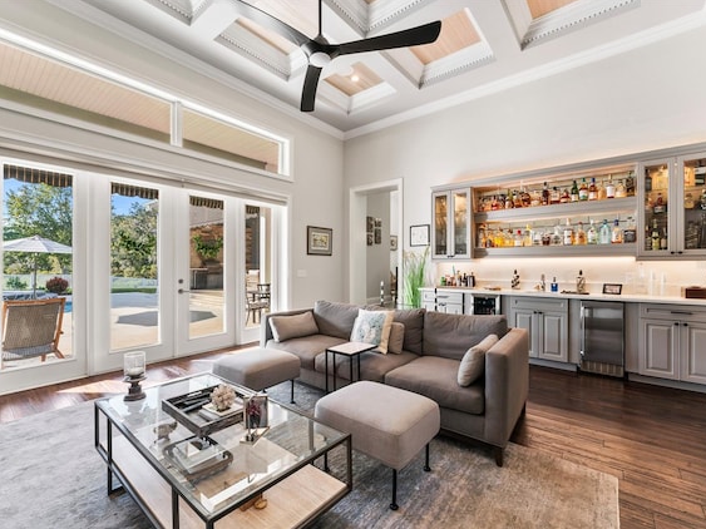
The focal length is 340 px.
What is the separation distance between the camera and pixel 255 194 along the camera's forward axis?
5009 millimetres

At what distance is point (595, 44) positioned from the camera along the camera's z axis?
13.3ft

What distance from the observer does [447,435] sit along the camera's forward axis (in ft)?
7.87

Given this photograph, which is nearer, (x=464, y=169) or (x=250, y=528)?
(x=250, y=528)

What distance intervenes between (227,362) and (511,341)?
2258 millimetres

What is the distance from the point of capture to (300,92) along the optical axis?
4.92m

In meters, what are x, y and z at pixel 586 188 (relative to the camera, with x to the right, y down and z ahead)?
(2.81, -0.92, 4.19)

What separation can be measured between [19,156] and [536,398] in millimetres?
5310

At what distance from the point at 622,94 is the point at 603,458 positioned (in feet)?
13.2

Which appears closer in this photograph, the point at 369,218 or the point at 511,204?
the point at 511,204

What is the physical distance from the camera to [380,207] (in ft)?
25.9

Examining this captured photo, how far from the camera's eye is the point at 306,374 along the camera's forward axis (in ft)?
10.5

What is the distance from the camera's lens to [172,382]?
2.41m

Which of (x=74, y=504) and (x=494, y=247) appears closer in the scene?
(x=74, y=504)

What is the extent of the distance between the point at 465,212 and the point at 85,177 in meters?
4.76

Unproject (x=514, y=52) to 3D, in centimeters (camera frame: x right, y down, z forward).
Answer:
(194, -257, 415)

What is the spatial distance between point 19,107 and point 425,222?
197 inches

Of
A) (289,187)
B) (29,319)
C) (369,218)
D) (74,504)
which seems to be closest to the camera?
(74,504)

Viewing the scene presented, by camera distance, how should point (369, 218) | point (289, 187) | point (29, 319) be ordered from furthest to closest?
point (369, 218) → point (289, 187) → point (29, 319)

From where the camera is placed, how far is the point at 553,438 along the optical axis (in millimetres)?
2502

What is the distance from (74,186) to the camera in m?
3.49

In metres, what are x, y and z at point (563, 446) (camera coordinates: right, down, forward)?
(1.45, 1.26, 2.38)

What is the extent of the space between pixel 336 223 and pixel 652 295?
460cm
